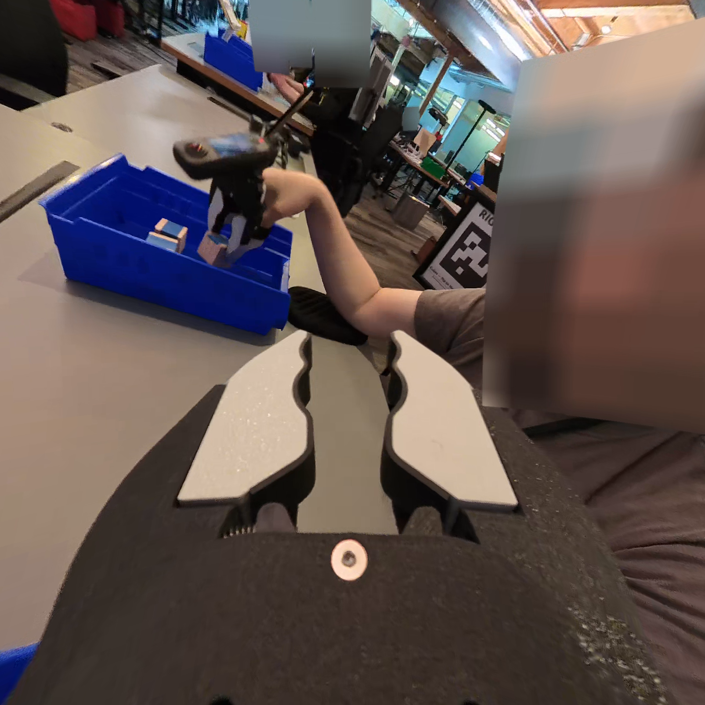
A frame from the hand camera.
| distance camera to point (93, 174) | 394 millimeters |
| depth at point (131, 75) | 1115 millimeters |
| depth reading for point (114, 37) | 3589 millimeters |
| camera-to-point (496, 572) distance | 48 millimeters |
